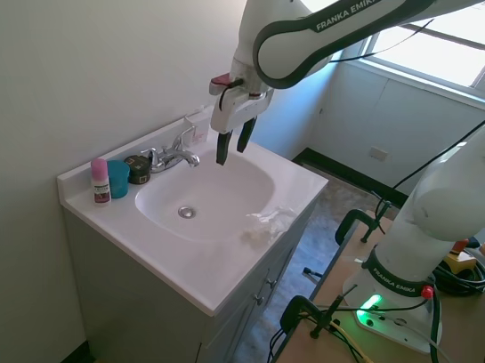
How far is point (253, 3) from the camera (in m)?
0.603
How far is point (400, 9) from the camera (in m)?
0.455
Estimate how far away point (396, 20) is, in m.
0.464
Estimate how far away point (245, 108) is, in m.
0.717
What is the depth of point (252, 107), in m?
0.742
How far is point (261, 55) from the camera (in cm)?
55.0
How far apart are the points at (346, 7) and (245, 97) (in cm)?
24.5
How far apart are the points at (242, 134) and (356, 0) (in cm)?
38.7
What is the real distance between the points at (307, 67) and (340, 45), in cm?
5.2
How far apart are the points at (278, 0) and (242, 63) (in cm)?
11.9
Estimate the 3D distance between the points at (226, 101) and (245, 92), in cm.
5.4
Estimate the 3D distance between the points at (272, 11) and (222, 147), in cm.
27.1
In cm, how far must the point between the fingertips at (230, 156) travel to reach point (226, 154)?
5.6
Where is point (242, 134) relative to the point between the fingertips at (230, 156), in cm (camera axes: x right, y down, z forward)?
2.8, -5.1, 0.2
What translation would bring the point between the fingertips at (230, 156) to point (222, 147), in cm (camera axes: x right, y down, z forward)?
-2.5, -0.9, -6.5
